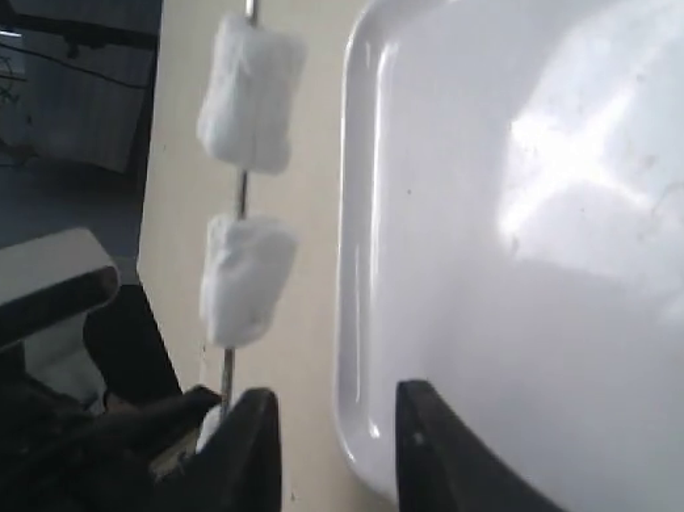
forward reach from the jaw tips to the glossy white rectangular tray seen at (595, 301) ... 5.0 cm.
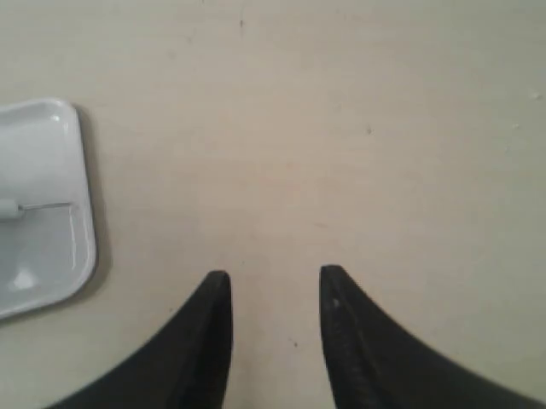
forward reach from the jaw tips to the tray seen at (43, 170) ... 23.6 cm.
